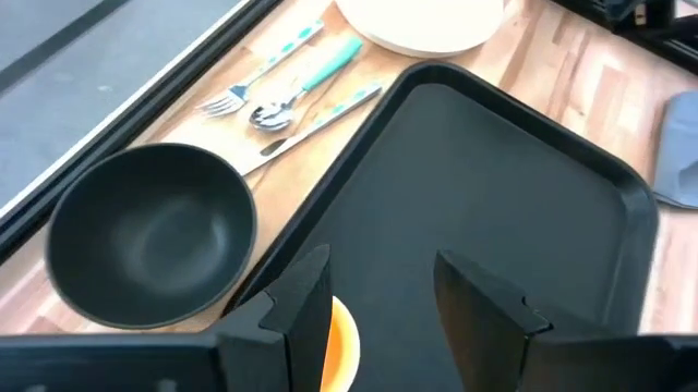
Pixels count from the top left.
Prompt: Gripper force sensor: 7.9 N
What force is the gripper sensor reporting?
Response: The gripper force sensor reads 7.9 N.

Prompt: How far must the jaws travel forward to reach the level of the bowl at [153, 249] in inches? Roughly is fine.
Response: 8 inches

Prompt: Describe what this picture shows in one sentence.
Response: A robot gripper is held over a wooden surface with a large black tray, a dark bowl, a fork, a spoon, a knife and a partly hidden orange item.

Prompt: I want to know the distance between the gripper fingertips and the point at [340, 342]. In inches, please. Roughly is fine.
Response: 7 inches

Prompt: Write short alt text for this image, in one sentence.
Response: Gripper view of a black tray, a dark bowl and cutlery on a wooden tabletop.

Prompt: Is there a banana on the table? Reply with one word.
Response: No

